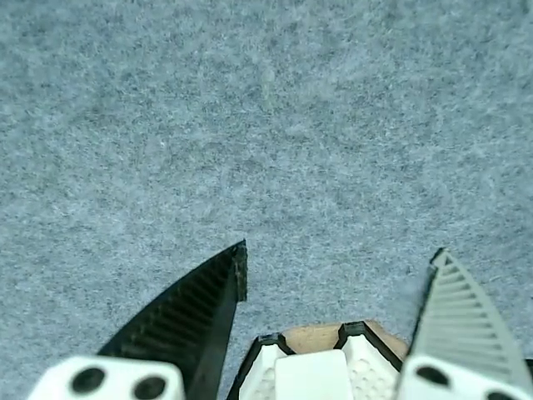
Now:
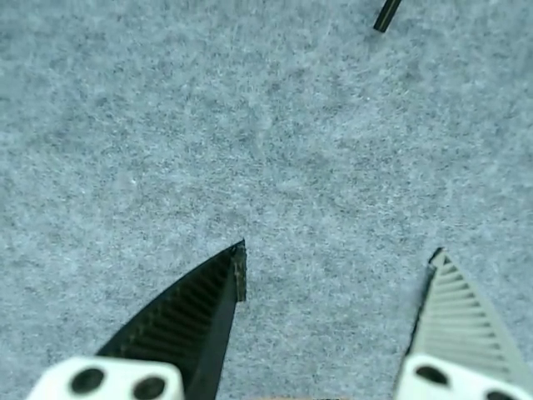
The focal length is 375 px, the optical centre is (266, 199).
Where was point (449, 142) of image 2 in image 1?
[435, 72]
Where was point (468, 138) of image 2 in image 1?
[451, 66]
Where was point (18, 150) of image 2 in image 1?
[63, 129]
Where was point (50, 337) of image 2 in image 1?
[108, 291]
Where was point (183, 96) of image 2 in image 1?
[195, 62]
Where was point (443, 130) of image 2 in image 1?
[427, 61]
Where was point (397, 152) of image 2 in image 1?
[388, 87]
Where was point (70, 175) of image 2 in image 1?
[108, 145]
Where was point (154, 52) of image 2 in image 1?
[166, 26]
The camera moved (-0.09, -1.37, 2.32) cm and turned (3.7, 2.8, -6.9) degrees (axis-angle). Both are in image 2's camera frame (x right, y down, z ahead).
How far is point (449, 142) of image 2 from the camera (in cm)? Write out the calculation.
Match in image 1: (435, 72)
Lens distortion: small
Corrected for the turn = (435, 72) rotated by (-3.7, -2.8, 6.9) degrees = (423, 120)
Disparity in x = 423 - 449 = -26 px
Pixels from centre = 423 - 266 = 157 px
Depth = (focal length * move right - pixels from centre * move ahead) / disparity = (375 * (-0.09) - 157 * 2.32) / (-26) = (-33.75 - 364.24) / (-26) = -397.99 / (-26) = 15.3 cm
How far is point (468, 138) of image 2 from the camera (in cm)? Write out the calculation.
Match in image 1: (451, 66)
Lens distortion: small
Corrected for the turn = (451, 66) rotated by (-3.7, -2.8, 6.9) degrees = (438, 116)
Disparity in x = 438 - 468 = -30 px
Pixels from centre = 438 - 266 = 172 px
Depth = (focal length * move right - pixels from centre * move ahead) / disparity = (375 * (-0.09) - 172 * 2.32) / (-30) = (-33.75 - 399.04) / (-30) = -432.79 / (-30) = 14.4 cm
